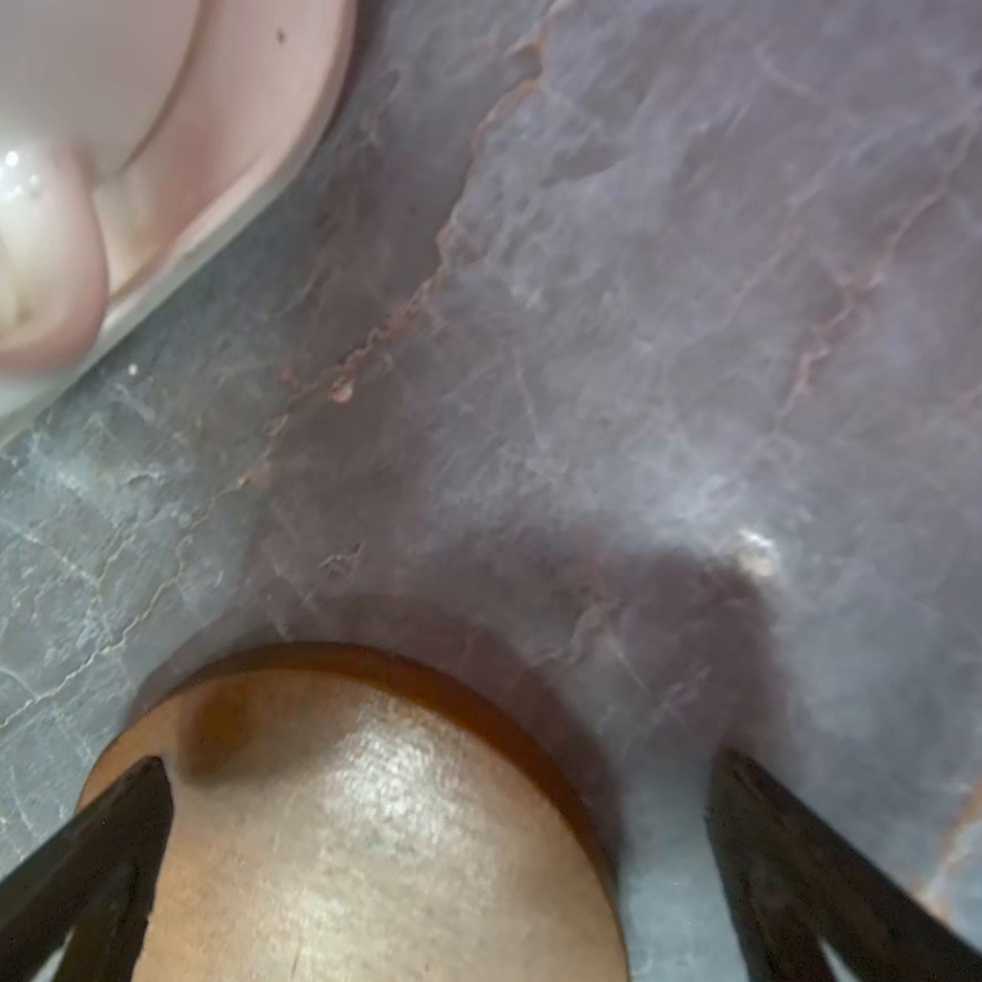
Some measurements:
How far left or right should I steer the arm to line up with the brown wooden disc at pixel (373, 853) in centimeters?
0.9 cm to the left
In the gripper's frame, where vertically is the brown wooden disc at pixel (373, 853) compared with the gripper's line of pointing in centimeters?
0.8 cm down
